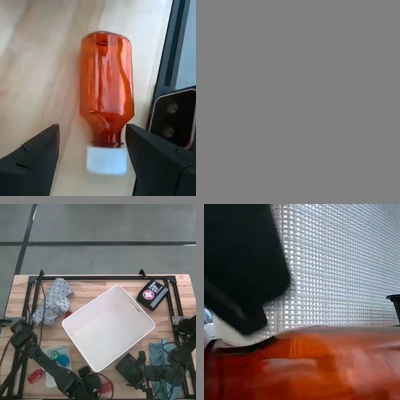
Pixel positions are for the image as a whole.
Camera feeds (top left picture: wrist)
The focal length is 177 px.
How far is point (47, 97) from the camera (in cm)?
15.1
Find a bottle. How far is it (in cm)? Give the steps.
Position in the image: (107, 87)
Opposite edges: (107, 31), (107, 174)
Size in pixels = 174 - 31 = 143 px
True size ≈ 11.0 cm
Depth = focal length * true size / size in pixels = 177 * 11.0 / 143 = 13.6 cm
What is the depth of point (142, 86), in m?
0.168
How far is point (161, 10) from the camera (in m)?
0.189
